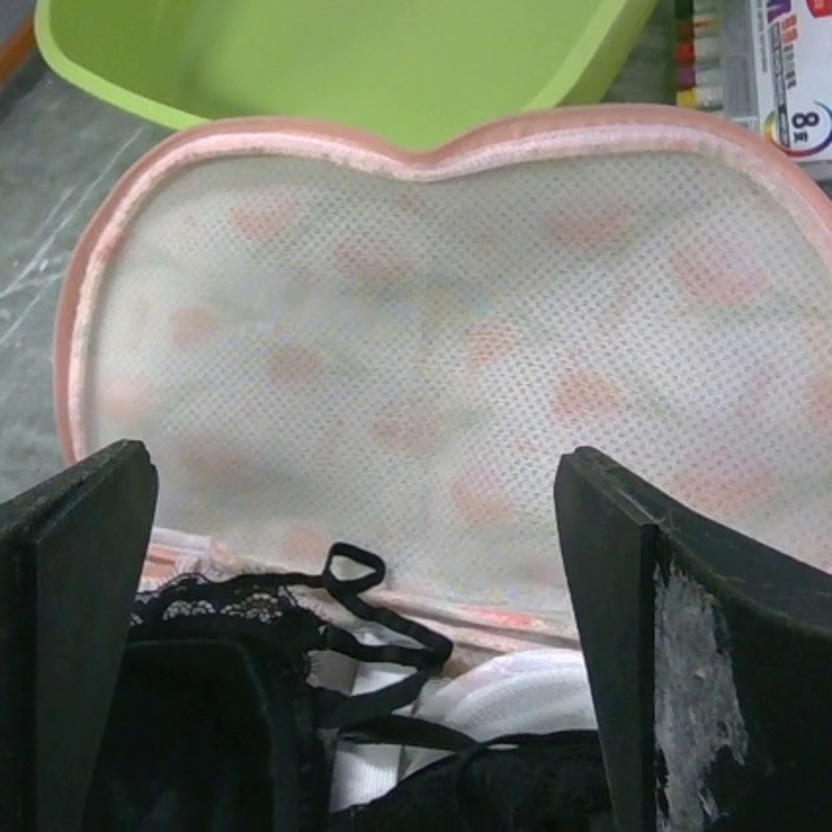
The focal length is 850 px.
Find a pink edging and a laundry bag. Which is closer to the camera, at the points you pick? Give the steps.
Pink edging: at (603, 129), depth: about 26.5 cm
Laundry bag: at (373, 320), depth: about 31.9 cm
Depths: 26.5 < 31.9
Closer to the camera: pink edging
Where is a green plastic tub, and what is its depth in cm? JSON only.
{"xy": [408, 18], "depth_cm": 41.4}
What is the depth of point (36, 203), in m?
0.46
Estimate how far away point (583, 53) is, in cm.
28.2
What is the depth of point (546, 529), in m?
0.28
